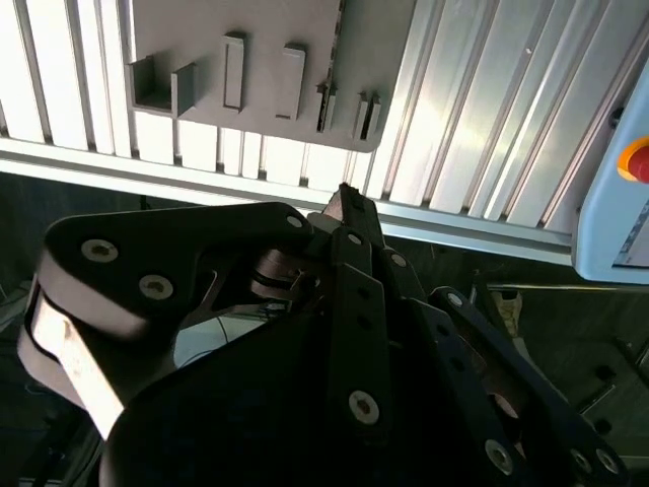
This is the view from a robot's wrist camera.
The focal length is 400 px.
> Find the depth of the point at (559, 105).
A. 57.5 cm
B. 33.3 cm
B
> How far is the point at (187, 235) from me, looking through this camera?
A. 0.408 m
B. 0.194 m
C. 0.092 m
C
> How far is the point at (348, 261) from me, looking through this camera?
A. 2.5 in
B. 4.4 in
B
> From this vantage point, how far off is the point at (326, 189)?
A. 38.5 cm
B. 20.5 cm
A
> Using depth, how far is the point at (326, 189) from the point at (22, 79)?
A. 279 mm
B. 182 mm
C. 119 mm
A
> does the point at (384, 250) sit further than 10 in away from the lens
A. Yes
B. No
B
